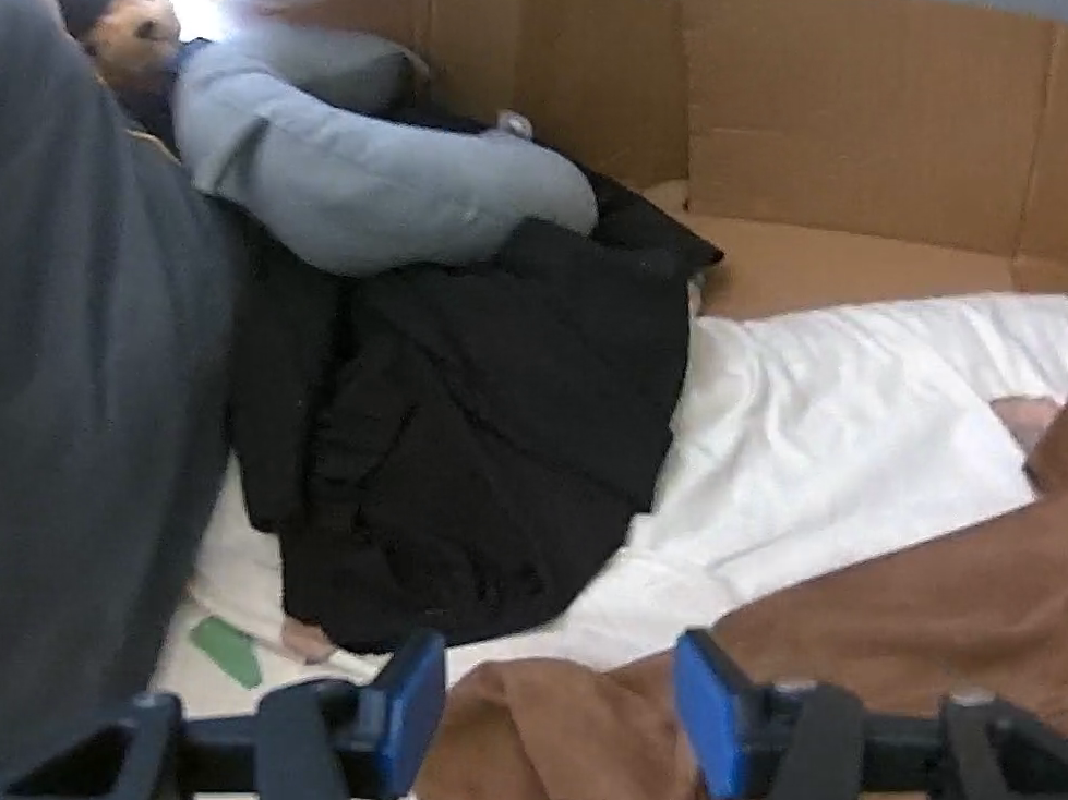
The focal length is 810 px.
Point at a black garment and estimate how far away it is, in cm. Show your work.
Location: (453, 444)
Edges: (240, 460), (681, 383)
Span in pixels = √((681 − 240)² + (460 − 383)²) = 448 px
True span ≈ 26.0 cm
Distance from the camera = focal length × true span / span in pixels = 810 × 26.0 / 448 = 47.0 cm
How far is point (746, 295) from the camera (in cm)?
62.4
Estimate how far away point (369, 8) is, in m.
0.57
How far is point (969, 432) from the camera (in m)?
0.47
